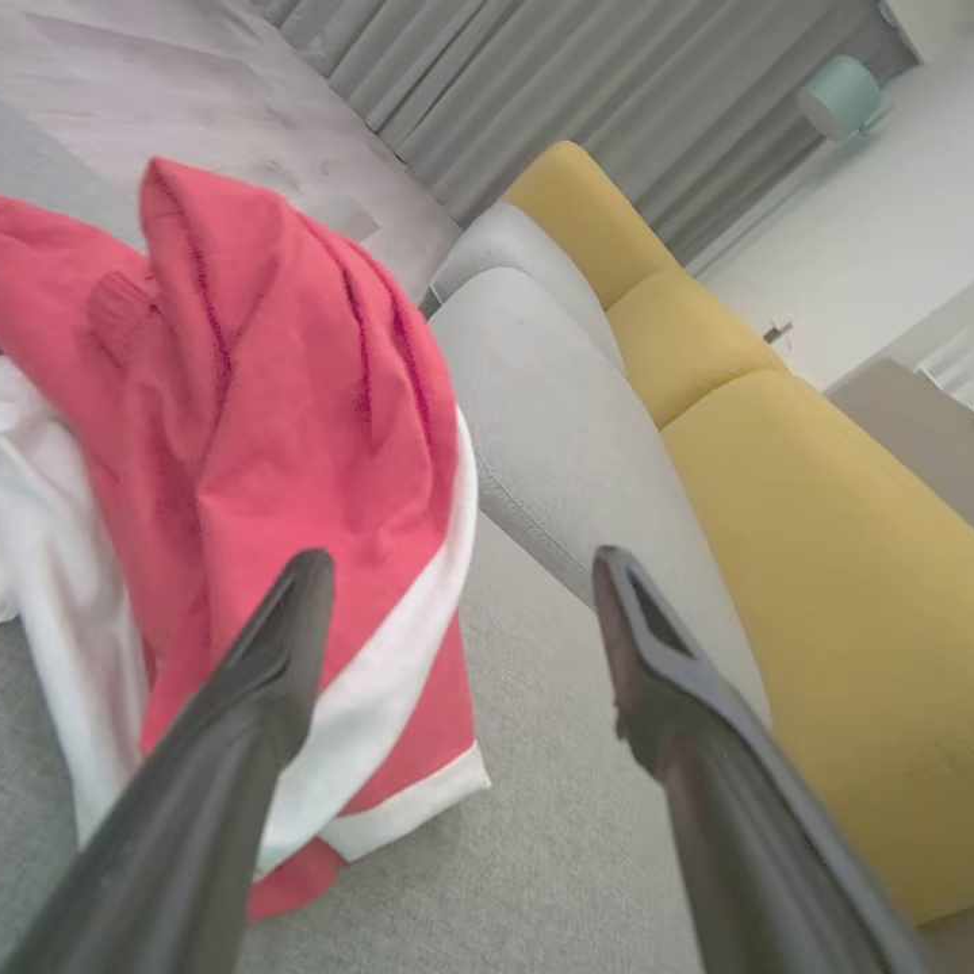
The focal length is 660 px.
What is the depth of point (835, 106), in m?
2.607
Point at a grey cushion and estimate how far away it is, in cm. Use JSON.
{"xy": [582, 489], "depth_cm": 70.8}
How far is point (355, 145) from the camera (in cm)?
266.7
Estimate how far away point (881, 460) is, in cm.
112.2
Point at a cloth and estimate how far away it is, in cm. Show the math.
Pixel: (226, 353)
Edges: (118, 549), (454, 404)
Size in pixels = √((454 − 118)² + (549 − 404)²) = 366 px
Real size ≈ 9.7 cm
Distance = focal length × real size ÷ size in pixels = 660 × 9.7 ÷ 366 = 17.5 cm
